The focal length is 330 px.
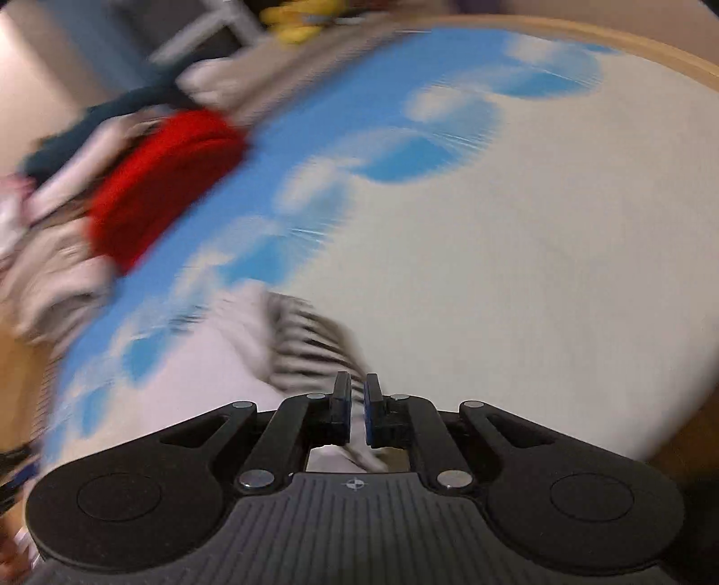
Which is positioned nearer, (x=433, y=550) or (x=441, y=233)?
(x=433, y=550)

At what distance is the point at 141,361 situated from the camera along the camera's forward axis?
0.582 m

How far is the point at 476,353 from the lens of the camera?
0.269 meters

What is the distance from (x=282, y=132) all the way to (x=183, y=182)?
0.318 meters

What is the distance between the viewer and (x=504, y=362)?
9.96 inches

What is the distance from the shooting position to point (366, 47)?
1071mm

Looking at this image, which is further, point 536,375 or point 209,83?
point 209,83

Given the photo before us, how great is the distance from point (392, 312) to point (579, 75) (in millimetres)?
551

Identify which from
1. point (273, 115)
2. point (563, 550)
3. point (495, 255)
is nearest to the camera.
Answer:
point (563, 550)

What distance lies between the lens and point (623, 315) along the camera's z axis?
216 millimetres

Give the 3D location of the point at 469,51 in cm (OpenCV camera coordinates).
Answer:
(27.8, -62.0, 62.2)

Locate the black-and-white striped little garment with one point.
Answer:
(310, 347)

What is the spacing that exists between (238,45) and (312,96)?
1.299 metres

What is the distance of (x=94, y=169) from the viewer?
0.747 m

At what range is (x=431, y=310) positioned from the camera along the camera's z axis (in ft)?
1.025

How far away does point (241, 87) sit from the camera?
113.2cm

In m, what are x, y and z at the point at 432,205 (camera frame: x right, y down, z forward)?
(0.092, -0.119, 0.389)
